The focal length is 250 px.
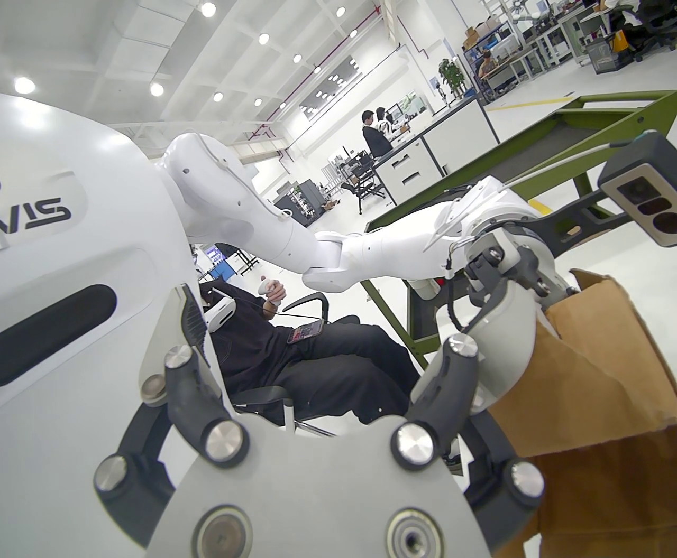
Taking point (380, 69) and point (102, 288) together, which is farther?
point (380, 69)

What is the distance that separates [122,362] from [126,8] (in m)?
4.88

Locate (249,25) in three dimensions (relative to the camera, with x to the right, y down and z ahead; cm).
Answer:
(-118.9, -406.5, 394.4)

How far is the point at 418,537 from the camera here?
45 millimetres

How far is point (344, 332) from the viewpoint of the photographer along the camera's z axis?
884 millimetres

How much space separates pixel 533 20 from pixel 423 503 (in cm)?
618.9

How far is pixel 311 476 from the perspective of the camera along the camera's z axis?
5.2 centimetres

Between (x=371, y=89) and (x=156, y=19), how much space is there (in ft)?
13.00

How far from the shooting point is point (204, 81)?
440.5 cm

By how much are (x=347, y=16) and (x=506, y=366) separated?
23.814ft

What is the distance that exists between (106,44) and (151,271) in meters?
5.11

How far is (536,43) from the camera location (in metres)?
3.54

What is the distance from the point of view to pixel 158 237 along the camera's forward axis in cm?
17.7

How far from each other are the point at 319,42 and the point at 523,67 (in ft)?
13.00

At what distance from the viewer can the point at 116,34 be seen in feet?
9.99

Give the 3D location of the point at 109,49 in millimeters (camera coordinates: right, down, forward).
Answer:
(-2894, -3042, 3180)

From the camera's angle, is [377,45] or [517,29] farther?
[377,45]

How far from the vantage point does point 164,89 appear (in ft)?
13.41

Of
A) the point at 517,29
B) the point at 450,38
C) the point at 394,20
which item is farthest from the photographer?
the point at 394,20

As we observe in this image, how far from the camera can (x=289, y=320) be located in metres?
1.15

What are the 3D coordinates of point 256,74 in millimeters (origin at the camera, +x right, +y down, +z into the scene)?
(-1364, -4069, 5090)

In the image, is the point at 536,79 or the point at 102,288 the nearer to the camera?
the point at 102,288

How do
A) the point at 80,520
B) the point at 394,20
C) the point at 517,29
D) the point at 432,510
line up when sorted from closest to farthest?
the point at 432,510, the point at 80,520, the point at 517,29, the point at 394,20
